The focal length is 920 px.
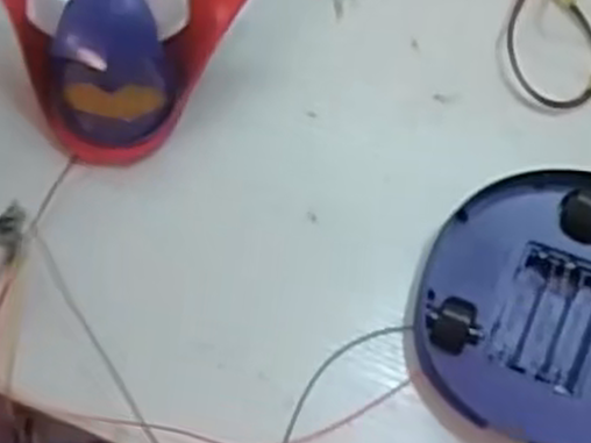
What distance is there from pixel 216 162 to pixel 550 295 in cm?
15.0

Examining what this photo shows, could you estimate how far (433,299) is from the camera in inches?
14.85

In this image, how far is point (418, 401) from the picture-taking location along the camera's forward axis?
0.377 meters

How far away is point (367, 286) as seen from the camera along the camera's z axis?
1.297ft

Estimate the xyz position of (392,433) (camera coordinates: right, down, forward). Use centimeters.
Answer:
(3.9, 8.5, 37.2)

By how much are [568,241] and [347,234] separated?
90mm

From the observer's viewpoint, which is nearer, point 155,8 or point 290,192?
point 155,8

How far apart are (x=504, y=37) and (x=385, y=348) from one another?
0.511 feet

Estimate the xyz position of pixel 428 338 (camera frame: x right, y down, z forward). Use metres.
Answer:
(0.053, 0.047, 0.371)

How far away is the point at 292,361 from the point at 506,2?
197 millimetres

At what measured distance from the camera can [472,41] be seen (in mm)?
431

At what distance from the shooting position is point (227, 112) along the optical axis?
1.333 ft

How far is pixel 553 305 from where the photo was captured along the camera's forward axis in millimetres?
382

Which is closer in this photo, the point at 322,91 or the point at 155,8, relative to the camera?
the point at 155,8

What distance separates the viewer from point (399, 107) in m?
0.419

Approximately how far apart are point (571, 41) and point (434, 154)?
86 mm

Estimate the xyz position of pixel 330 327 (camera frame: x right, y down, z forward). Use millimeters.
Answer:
(15, 44, 388)

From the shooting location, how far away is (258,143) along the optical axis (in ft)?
1.330

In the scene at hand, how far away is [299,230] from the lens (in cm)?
39.7

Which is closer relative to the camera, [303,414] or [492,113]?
[303,414]

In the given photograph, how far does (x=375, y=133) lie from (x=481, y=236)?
0.068 meters
